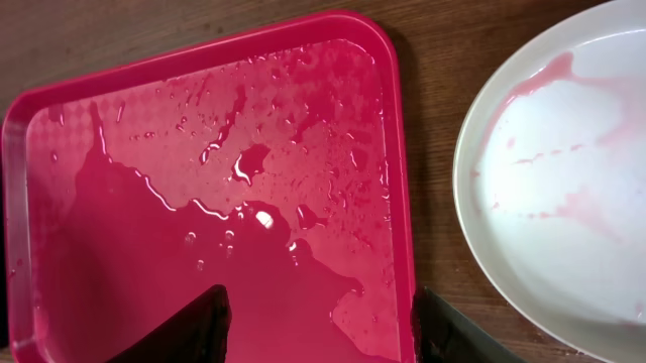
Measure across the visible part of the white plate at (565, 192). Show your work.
Actual size: about 17.1 cm
Opposite edges: (549, 28), (549, 334)
Size in the image = 334 - 28 = 306 px
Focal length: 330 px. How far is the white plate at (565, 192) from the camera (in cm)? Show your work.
Depth = focal length * actual size / size in the image = 330 * 17.1 / 306 = 18.4 cm
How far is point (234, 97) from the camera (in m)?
0.265
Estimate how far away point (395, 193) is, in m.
0.220
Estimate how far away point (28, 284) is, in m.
0.341
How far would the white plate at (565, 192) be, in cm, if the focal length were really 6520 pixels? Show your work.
Depth = focal length * actual size / size in the image = 6520 * 17.1 / 306 = 364.4 cm
